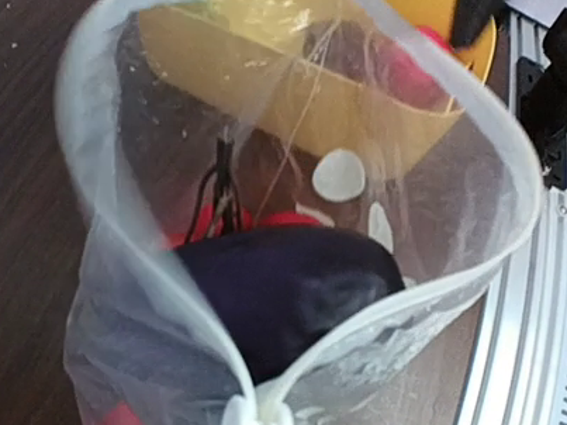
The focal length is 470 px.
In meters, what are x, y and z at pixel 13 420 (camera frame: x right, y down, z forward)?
(-0.193, 0.148, 0.278)

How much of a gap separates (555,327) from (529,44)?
0.411 metres

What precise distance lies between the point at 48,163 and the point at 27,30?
204 mm

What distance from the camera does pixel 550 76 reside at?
444 mm

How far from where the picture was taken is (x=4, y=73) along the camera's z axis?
16.83 inches

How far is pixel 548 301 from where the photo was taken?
1.284ft

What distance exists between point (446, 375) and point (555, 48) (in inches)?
13.13

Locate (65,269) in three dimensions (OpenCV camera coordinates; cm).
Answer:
(-17.0, 4.3, 34.0)

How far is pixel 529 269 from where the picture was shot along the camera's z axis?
40.5cm

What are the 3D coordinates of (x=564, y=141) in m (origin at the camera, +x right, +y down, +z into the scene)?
(0.332, -0.088, 0.489)

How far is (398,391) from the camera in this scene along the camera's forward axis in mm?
335

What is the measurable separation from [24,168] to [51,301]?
0.132 metres

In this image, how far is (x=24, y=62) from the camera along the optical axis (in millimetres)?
438

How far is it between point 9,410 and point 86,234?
152mm

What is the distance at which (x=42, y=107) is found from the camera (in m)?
0.412

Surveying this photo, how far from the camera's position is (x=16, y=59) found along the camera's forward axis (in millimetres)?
439

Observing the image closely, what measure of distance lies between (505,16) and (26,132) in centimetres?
64.9

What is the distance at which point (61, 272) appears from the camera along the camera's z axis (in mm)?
339
